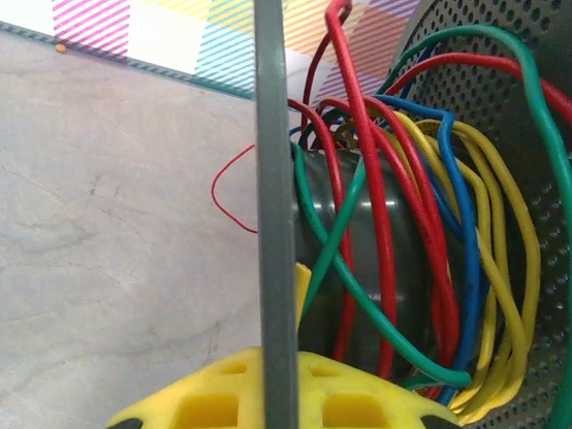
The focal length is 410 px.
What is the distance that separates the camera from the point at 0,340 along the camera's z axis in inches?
12.61

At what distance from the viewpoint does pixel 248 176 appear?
499 mm

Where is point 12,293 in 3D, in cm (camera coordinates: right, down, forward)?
(-23.6, 6.8, 34.0)

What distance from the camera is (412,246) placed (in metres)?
0.12

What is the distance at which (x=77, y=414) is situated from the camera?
1.036ft

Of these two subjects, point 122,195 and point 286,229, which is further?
point 122,195

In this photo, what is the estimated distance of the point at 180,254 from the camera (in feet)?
1.36

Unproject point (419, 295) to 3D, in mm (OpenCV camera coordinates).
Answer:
(39, 24, 118)

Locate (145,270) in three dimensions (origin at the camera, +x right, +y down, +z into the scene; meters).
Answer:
(-0.138, 0.055, 0.394)

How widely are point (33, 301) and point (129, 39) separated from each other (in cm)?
34.4

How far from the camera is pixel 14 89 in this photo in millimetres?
439

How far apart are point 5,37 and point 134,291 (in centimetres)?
35.2

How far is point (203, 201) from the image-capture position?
18.02 inches

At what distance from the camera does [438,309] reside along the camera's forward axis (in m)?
0.11

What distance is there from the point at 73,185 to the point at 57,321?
0.14 metres

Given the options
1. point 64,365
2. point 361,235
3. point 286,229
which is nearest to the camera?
point 286,229

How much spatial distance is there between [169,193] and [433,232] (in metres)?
0.38

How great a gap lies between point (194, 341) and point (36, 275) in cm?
15.4

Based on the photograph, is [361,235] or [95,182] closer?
[361,235]

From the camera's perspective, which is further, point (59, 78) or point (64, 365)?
point (59, 78)

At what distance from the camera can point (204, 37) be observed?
0.51 meters

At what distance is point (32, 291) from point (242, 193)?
0.777 feet

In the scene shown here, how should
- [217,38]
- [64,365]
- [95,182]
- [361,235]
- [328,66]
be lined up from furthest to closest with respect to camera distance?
[328,66]
[217,38]
[95,182]
[64,365]
[361,235]
